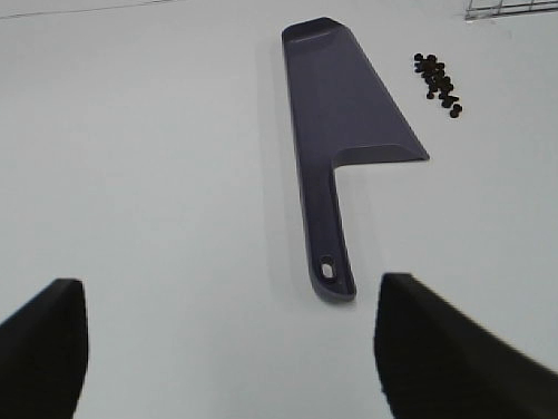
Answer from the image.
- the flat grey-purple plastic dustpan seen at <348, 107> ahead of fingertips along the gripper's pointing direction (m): 0.38
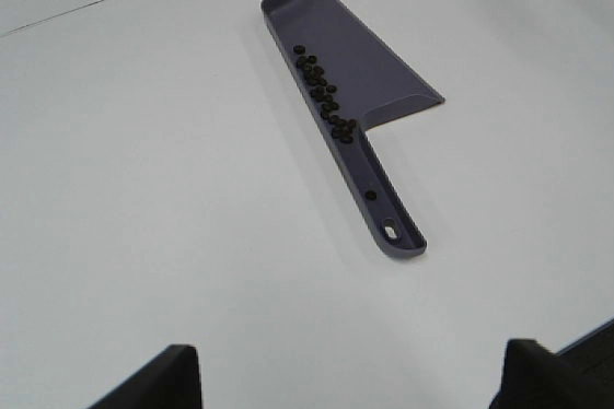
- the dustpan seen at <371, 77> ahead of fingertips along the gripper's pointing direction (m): 0.40
